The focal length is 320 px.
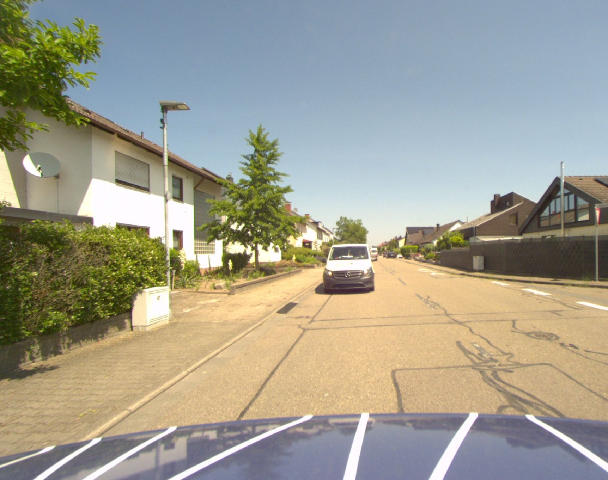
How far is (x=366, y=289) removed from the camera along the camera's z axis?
13068 mm

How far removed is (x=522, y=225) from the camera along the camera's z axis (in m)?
25.7

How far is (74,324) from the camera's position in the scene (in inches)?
222

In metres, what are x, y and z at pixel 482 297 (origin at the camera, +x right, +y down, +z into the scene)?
(5.93, 1.88, 9.57)

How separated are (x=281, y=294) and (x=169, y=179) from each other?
874 centimetres

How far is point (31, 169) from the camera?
12486 mm

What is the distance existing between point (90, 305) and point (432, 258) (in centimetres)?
3858

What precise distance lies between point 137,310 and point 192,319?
2.01 meters

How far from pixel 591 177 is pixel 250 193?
2342 centimetres

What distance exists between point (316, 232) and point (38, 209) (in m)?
52.0

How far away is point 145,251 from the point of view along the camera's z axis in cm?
750

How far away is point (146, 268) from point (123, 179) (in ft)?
29.0

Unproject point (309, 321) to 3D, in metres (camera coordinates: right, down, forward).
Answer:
(0.23, 2.00, 7.92)

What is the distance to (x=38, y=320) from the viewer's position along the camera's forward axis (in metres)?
5.17

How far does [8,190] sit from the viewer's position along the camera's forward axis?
12.8 metres

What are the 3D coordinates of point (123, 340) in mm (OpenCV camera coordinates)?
(-3272, 1911, 6783)

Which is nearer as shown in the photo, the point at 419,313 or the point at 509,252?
the point at 419,313

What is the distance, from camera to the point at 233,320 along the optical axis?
324 inches

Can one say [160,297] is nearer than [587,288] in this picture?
Yes

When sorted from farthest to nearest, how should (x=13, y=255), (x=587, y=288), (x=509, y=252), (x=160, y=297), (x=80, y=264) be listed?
(x=509, y=252)
(x=587, y=288)
(x=160, y=297)
(x=80, y=264)
(x=13, y=255)

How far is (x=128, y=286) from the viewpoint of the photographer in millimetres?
7013

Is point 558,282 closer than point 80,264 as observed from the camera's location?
No

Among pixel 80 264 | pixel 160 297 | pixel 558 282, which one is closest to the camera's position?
pixel 80 264
